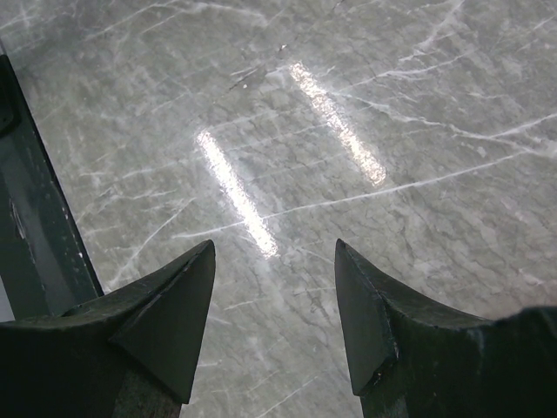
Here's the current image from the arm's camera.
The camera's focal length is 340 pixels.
From the viewpoint of this photo, the spot at column 122, row 55 is 41.2 centimetres away.
The distance between the lens and the spot at column 291, row 76 is 34.0 centimetres.
The depth of the spot at column 70, row 93 is 43.1 centimetres.
Relative to the camera, the spot at column 289, row 328 sits at a depth of 30.7 centimetres.
The distance between the lens and the spot at column 474, row 140 is 28.3 centimetres.
The distance between the lens and the spot at column 425, row 111 is 29.7 centimetres.
